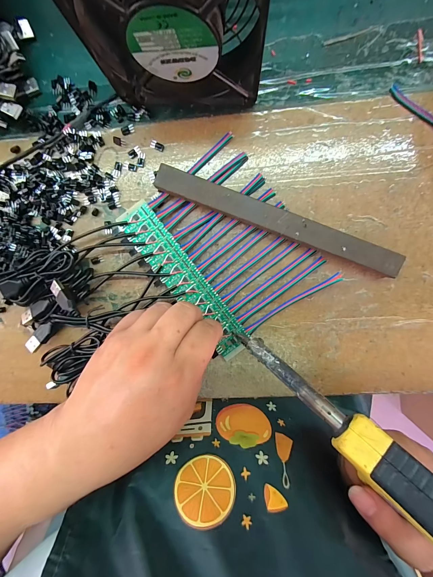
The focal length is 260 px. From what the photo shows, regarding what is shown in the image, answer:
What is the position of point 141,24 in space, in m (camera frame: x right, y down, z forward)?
(-0.044, -0.157, 0.154)

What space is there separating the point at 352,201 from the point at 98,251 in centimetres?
23.6

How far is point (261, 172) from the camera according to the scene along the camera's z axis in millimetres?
228

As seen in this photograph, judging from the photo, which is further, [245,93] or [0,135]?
[0,135]

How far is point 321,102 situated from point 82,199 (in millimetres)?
229

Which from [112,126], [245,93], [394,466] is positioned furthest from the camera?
[112,126]

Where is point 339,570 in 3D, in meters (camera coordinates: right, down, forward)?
(0.075, 0.173, 0.158)

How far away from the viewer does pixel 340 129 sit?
219 millimetres

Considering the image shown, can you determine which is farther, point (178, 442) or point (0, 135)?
point (0, 135)

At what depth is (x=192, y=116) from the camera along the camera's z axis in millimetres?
230

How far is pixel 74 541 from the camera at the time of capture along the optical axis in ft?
0.56

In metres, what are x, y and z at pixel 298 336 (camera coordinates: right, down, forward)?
(0.077, 0.045, 0.242)

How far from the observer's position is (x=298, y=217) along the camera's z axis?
215mm

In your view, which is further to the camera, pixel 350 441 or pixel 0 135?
pixel 0 135

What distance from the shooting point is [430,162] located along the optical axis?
0.716ft

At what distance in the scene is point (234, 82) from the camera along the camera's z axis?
0.672 ft

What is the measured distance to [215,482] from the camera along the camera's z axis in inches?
7.66

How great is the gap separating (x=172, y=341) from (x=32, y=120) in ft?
0.81

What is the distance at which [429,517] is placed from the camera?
0.14 meters

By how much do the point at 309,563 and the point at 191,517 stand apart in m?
0.08

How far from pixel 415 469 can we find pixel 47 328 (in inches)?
11.75

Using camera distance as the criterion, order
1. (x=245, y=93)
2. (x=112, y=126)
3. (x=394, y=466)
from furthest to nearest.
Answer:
(x=112, y=126), (x=245, y=93), (x=394, y=466)

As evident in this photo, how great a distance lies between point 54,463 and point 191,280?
0.518 feet
